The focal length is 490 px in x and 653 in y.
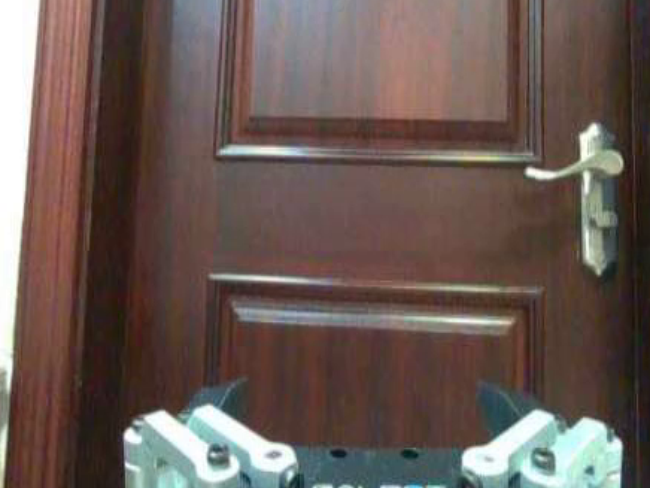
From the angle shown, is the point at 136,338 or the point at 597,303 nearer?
the point at 597,303

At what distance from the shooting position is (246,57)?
67.2 centimetres

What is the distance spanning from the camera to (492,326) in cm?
60.9

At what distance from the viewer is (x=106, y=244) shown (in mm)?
613

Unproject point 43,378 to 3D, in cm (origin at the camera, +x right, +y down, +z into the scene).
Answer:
(-32.2, 11.5, 56.1)

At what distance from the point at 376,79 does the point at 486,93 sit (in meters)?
0.147

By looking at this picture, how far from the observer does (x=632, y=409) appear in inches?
22.53

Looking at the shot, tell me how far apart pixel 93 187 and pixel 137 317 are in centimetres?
14.8

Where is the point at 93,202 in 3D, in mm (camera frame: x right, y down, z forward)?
(-280, -38, 590)

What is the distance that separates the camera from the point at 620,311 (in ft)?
1.932

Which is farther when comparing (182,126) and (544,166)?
(182,126)

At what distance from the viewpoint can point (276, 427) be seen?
0.631m

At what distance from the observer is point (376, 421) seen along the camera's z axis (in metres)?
0.618

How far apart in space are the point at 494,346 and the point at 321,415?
0.231 meters

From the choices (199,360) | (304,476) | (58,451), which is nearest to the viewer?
(304,476)

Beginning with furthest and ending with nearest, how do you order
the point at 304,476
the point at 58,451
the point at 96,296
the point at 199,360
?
the point at 199,360 > the point at 96,296 > the point at 58,451 > the point at 304,476

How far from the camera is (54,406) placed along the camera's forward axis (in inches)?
21.93

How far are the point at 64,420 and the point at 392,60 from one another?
1.715 ft

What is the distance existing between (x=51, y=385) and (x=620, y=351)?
0.680m

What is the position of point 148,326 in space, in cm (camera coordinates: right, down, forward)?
(-23.8, 8.3, 66.0)

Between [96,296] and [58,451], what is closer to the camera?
[58,451]

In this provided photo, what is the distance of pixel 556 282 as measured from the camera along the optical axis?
0.603 meters

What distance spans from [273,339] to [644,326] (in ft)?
1.496
